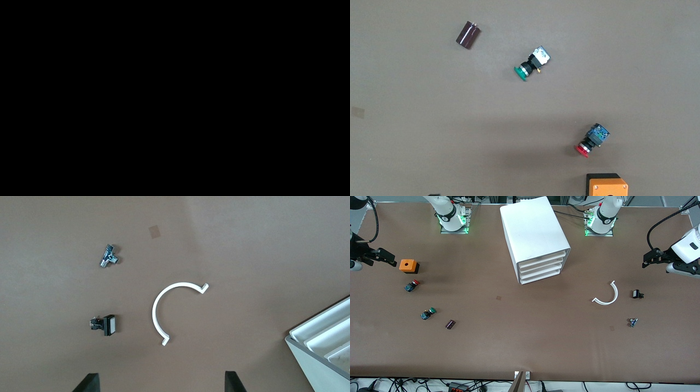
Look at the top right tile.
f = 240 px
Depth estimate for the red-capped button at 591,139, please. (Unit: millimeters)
540 mm

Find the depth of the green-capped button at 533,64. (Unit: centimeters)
51.3 cm

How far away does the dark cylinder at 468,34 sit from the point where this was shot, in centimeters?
50.3 cm

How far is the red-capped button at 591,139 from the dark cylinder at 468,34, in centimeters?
35.5 cm

